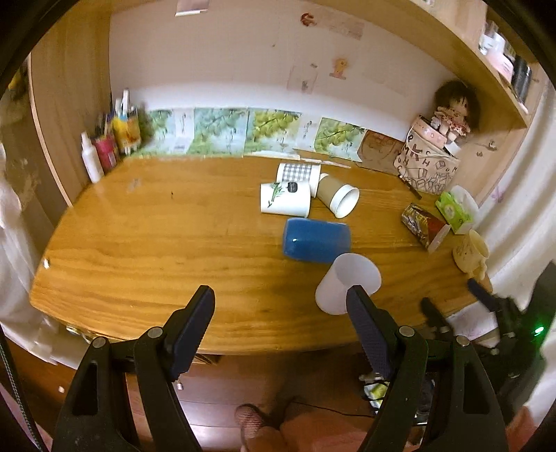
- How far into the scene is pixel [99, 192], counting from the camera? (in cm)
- 36.1 cm
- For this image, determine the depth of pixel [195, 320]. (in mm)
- 88 mm
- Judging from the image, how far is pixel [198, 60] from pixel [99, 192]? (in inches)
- 15.7 in
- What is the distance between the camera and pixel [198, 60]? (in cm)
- 37.5 cm
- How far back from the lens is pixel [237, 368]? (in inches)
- 31.5 in
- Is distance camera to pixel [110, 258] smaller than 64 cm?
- yes
